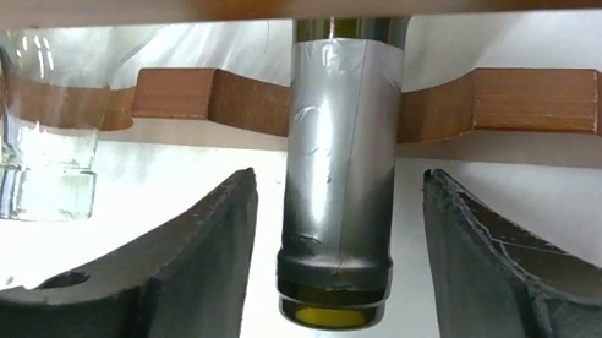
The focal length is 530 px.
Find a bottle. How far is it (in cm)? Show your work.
Pixel: (349, 49)
Opposite edges: (287, 168), (393, 175)
Size in pixels = sqrt((393 - 287)**2 + (175 - 168)**2) = 106 px
True size ~ 2.6 cm
Distance from the camera = focal length * true size / size in pixels = 530 * 2.6 / 106 = 13.0 cm
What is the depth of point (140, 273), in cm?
7.6
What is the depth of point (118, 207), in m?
0.195
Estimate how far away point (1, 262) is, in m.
0.207
